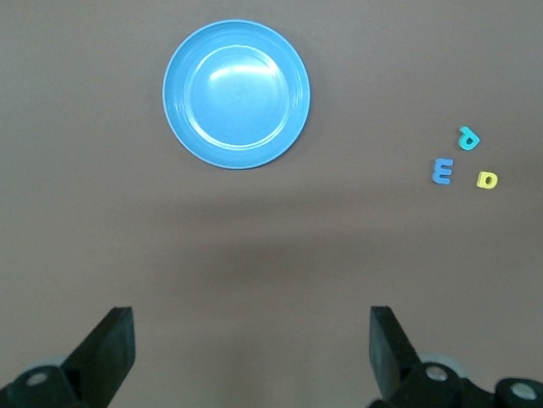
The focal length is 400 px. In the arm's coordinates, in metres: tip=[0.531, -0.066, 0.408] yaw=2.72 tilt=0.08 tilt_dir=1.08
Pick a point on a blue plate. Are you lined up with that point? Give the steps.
Blue plate: pixel (237, 84)
Spot straight below the gripper: (272, 160)
Offset right in the picture ≈ -0.046 m
Offset up in the picture ≈ 0.104 m
Picture right, in the arm's axes = (cos(yaw), sin(yaw)) = (cos(2.72), sin(2.72)) = (-0.912, 0.409)
Picture up, in the arm's axes = (-sin(yaw), cos(yaw)) = (-0.409, -0.912)
Move = offset right × picture right + offset up × picture up = -0.046 × (-0.912, 0.409) + 0.104 × (-0.409, -0.912) = (-0.001, -0.114) m
Goal = tip + move = (0.531, -0.066) + (-0.001, -0.114) = (0.530, -0.180) m
Length of the move = √((-0.001)² + (-0.114)²) = 0.114 m
Lined up (within 0.02 m)? 0.114 ≥ 0.02, so no
